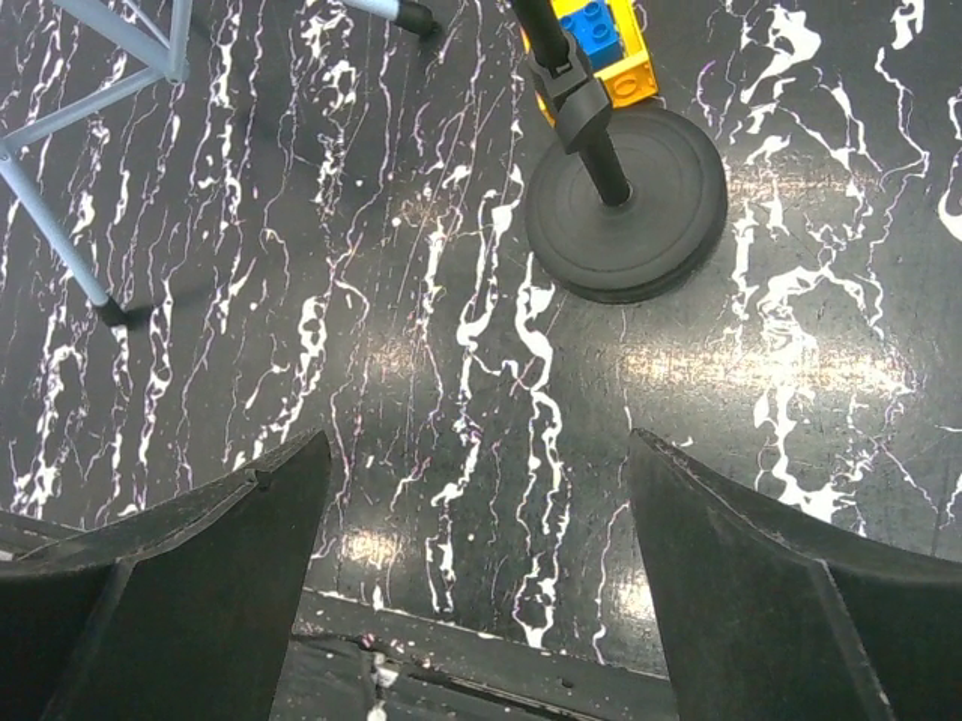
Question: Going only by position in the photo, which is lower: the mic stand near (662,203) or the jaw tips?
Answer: the jaw tips

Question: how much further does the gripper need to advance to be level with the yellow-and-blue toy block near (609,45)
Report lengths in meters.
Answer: 0.263 m

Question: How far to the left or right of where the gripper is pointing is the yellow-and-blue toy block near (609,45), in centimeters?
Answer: right 7.2 cm

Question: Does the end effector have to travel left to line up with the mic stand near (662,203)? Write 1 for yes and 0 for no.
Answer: 0

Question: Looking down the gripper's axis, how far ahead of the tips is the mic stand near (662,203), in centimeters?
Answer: 19.2 cm

